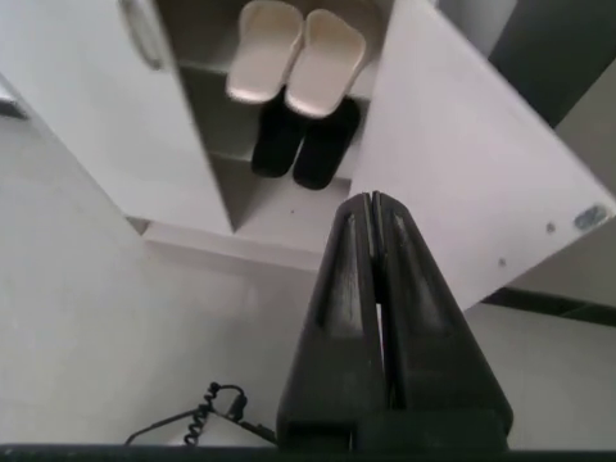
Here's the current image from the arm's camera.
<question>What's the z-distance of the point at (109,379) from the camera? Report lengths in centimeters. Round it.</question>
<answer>Maybe 103cm.</answer>
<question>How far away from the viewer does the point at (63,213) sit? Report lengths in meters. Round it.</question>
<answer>Estimated at 1.16m.</answer>
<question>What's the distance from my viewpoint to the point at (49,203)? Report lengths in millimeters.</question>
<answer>1174mm, roughly.</answer>
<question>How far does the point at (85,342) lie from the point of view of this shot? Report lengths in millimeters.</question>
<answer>Approximately 1054mm.</answer>
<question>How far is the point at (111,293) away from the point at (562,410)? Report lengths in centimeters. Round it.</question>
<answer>Around 120cm, point to point.</answer>
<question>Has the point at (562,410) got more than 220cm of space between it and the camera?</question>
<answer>nope</answer>
